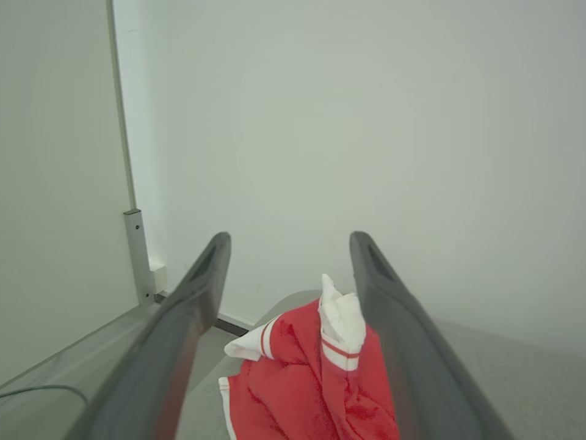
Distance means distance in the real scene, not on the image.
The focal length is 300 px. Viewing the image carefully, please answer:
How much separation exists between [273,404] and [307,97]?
21.89 inches

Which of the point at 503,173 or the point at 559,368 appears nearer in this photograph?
the point at 559,368

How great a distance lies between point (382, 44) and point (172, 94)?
514 millimetres

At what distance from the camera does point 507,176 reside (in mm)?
508

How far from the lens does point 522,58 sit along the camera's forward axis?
46.7 centimetres

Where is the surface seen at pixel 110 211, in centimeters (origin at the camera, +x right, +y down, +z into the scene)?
(-46.8, -2.1, 73.5)

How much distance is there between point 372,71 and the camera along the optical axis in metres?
0.559

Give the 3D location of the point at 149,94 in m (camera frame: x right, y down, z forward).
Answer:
(-0.380, -0.334, 0.779)

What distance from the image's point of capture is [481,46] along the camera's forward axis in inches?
19.07

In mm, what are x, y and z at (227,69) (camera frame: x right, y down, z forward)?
(-147, -340, 674)

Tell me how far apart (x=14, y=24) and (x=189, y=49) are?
32.9 centimetres

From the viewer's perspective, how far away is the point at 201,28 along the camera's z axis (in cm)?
67.5

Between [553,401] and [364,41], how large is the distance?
0.606 meters

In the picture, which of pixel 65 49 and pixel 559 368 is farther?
pixel 65 49

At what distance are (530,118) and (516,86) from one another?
0.057 meters

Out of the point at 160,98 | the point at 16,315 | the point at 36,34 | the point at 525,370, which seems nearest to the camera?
the point at 525,370

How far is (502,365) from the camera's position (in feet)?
1.198

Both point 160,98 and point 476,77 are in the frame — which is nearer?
point 476,77

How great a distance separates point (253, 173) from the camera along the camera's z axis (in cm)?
71.0

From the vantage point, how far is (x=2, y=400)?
0.599 metres

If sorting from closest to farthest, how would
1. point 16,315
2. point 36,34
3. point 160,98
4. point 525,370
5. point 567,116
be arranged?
point 525,370 → point 567,116 → point 36,34 → point 16,315 → point 160,98

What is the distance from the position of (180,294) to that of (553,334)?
0.708 m

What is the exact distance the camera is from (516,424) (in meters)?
0.281
